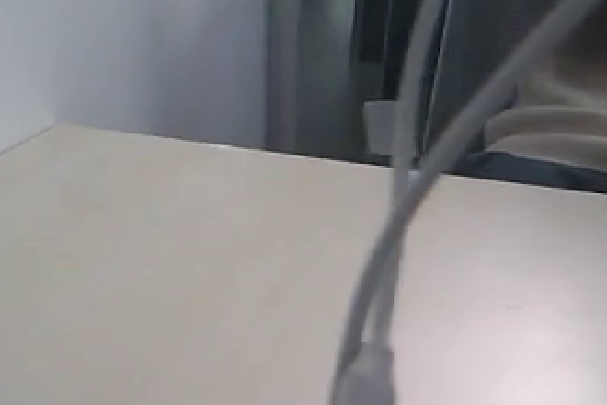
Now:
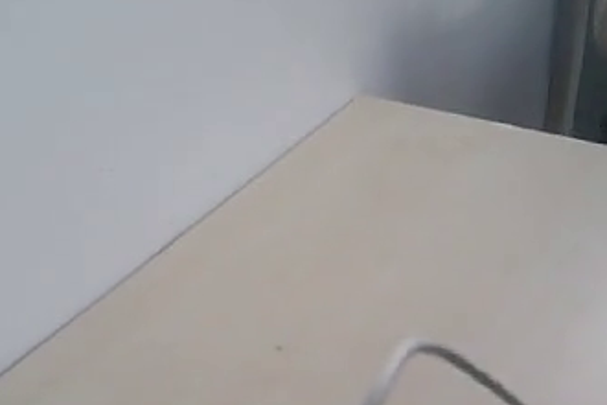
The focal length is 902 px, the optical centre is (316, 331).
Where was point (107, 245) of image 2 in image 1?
out of view
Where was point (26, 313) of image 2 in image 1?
out of view
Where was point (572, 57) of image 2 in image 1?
[288, 137]
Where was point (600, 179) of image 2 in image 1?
[330, 186]
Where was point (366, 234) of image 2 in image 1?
[67, 242]
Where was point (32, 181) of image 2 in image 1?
out of view
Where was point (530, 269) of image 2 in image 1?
[265, 264]
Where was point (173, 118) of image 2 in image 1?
out of view
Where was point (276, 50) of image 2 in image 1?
out of view
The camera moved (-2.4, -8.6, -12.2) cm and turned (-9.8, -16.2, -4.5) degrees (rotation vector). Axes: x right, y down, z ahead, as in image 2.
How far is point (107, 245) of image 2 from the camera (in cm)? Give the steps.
In image 1: out of view, so can't triangulate
Depth ~ 64.8 cm
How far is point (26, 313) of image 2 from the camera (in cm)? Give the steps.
In image 1: out of view, so can't triangulate
Depth ~ 60.3 cm
